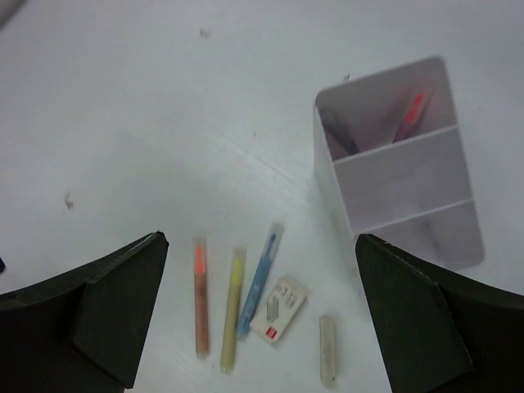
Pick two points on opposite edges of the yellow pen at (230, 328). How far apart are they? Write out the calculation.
Real span ≈ 12.1 cm
Edge pixels: (226, 373), (239, 247)
Apparent span = √((239 - 226)² + (373 - 247)²) = 127 px
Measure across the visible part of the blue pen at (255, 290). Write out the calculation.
Real span ≈ 11.9 cm
Edge pixels: (240, 337), (279, 224)
Apparent span = √((279 - 240)² + (337 - 224)²) = 120 px
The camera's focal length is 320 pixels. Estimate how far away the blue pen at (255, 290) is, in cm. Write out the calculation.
Depth = focal length · real span / apparent span = 320 · 11.9 / 120 = 31.7 cm
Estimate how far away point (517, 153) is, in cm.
33.0
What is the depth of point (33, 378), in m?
0.067
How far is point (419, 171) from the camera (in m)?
0.287
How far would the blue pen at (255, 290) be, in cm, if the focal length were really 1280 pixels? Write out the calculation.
Depth = focal length · real span / apparent span = 1280 · 11.9 / 120 = 126.9 cm
